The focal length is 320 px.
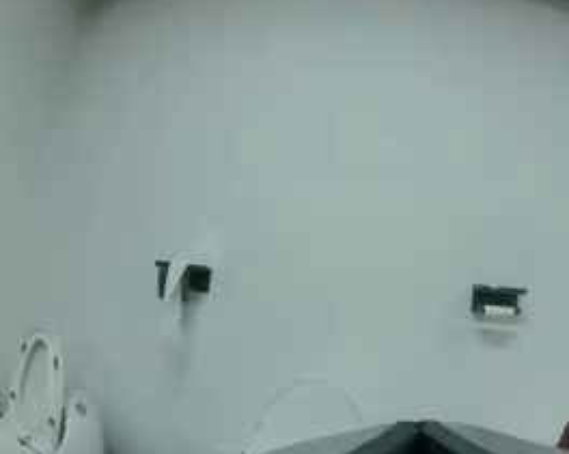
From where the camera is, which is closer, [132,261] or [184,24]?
[132,261]

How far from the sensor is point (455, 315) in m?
0.969

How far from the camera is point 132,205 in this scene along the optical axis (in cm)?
143.1

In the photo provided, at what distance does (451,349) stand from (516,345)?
0.243 m

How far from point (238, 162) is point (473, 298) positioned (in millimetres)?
1003

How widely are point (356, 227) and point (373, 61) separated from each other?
678mm

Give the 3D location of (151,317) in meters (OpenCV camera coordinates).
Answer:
(-0.537, 0.341, 1.324)

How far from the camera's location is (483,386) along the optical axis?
35.22 inches

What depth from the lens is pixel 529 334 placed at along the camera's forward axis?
2.852ft

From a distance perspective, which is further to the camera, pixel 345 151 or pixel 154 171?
pixel 154 171

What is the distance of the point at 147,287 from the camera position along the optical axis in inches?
53.10

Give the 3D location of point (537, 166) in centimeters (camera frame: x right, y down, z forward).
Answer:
(90.2, -25.7, 95.2)

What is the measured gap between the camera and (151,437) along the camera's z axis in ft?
4.140

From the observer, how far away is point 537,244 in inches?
35.82

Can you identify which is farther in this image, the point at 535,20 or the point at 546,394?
the point at 535,20

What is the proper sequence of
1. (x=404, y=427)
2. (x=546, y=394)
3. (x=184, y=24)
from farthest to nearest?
(x=184, y=24) > (x=546, y=394) > (x=404, y=427)

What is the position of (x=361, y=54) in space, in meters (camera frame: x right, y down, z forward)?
(0.264, -0.702, 1.241)

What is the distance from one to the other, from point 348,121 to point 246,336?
87.0 cm

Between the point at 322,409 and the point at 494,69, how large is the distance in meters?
1.370

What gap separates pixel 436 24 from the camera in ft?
3.855

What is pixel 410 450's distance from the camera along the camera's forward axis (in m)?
0.083

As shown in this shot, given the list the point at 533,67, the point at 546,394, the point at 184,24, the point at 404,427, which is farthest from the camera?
the point at 184,24

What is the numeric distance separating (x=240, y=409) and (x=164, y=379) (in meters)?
0.335
